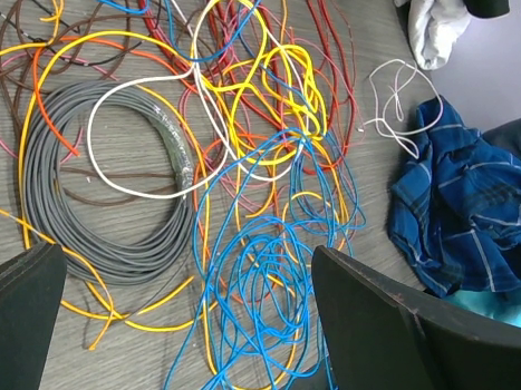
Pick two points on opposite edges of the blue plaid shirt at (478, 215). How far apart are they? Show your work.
True size: about 18.9 cm
Edges: (427, 286), (518, 161)
Size in pixels = sqrt((518 - 427)^2 + (286 - 161)^2) = 155 px
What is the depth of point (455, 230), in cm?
50.3
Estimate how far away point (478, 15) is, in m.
0.545
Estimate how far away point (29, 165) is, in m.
0.221
